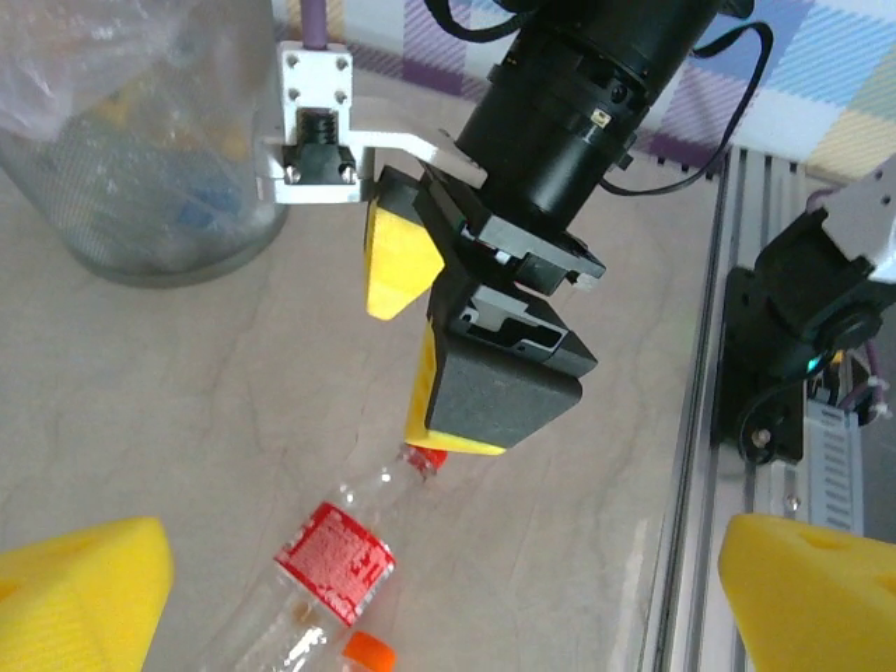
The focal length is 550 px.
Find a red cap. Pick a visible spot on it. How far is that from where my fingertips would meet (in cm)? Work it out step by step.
Where the fingertips would meet: at (444, 545), depth ~ 9.3 cm
Red cap: at (424, 458), depth ~ 37.5 cm
Ahead = object depth - fingertip depth = 37.5 - 9.3 = 28.2 cm
Right of the fingertips ~ -1.1 cm
Down from the fingertips ~ 4.7 cm
Straight-line distance = sqrt(ahead**2 + right**2 + down**2) = sqrt(28.2**2 + (-1.1)**2 + 4.7**2) = 28.6 cm
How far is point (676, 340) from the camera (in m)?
0.498
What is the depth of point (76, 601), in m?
0.071
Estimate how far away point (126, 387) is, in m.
0.429
